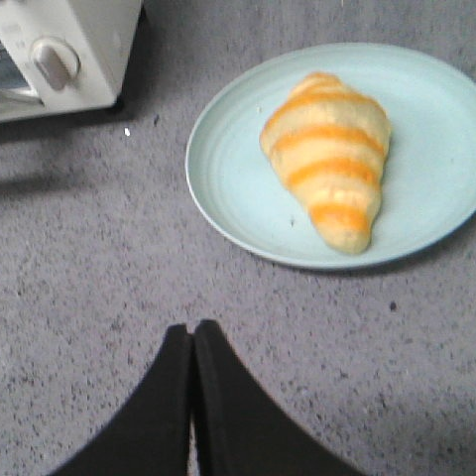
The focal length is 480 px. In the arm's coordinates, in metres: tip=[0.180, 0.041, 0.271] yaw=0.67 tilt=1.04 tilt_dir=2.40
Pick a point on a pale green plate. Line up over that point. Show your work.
Pale green plate: pixel (442, 169)
Where the gripper would land: below the picture
Gap right in the picture ≈ 0.124 m
Gap up in the picture ≈ 0.173 m
Picture right, in the arm's axes = (cos(yaw), sin(yaw)) = (cos(0.67), sin(0.67)) = (0.784, 0.621)
Picture up, in the arm's axes = (-sin(yaw), cos(yaw)) = (-0.621, 0.784)
Move = gap right * picture right + gap up * picture up = 0.124 * (0.784, 0.621) + 0.173 * (-0.621, 0.784) = (-0.010, 0.213) m
New position = tip + move = (0.180, 0.041) + (-0.010, 0.213) = (0.170, 0.254) m
Distance to move = sqrt((-0.010)^2 + 0.213^2) = 0.213 m
Lined up before the move (within 0.02 m)? 0.213 >= 0.02, so no
